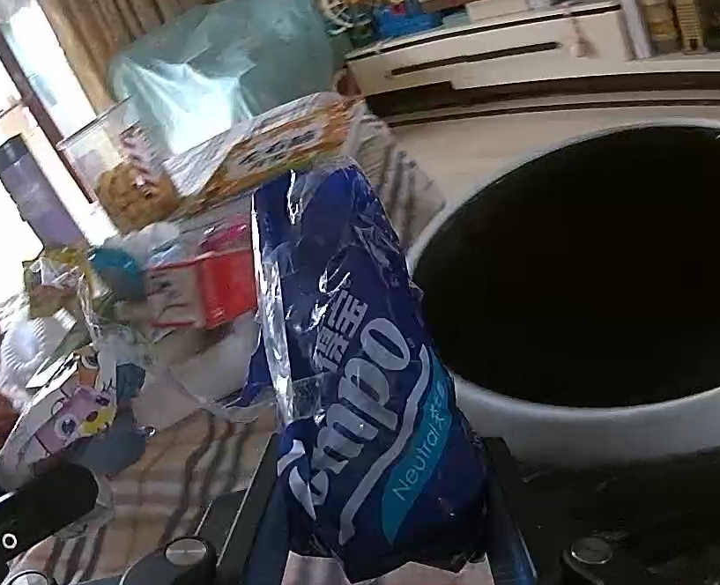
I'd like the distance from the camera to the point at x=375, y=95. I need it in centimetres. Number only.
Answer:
213.1
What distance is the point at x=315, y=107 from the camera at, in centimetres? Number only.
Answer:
70.3
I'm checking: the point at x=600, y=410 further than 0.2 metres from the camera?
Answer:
No.
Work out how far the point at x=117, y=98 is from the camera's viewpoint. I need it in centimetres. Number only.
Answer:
237.1
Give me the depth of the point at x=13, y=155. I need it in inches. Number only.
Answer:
23.5
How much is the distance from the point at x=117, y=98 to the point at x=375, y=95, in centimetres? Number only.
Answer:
128.7
